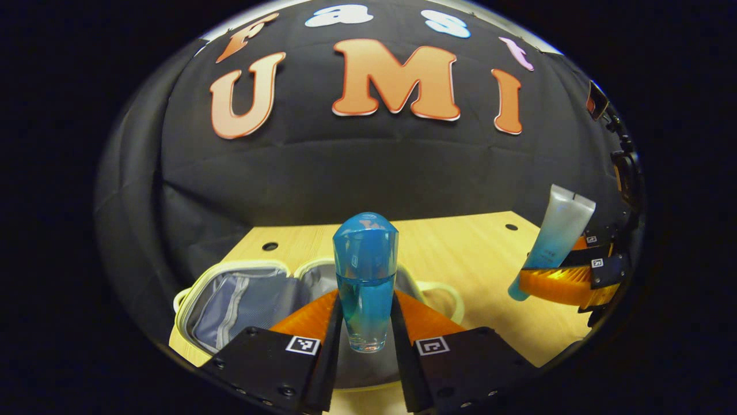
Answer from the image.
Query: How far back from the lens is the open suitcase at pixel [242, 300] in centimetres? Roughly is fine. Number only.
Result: 26
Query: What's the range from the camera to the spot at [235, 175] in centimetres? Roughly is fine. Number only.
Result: 50
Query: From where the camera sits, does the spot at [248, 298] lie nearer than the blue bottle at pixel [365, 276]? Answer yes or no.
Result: No
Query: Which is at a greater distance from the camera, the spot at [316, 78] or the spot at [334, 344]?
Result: spot at [316, 78]
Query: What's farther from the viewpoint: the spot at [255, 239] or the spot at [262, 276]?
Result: spot at [255, 239]
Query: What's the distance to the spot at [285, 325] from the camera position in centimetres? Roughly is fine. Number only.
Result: 8
